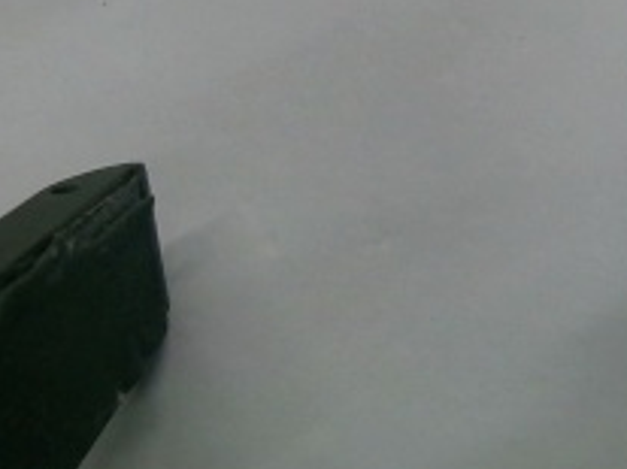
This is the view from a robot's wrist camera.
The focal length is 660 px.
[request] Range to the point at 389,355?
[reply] around 3.8 inches
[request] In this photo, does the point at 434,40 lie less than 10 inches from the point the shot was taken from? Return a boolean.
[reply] true
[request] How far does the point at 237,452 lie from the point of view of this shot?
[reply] around 3.8 inches
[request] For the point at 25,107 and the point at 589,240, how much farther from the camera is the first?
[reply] around 1.0 inches
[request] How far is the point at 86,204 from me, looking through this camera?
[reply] around 3.1 inches
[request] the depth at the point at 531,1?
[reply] around 4.4 inches
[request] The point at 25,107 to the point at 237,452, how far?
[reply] around 2.7 inches
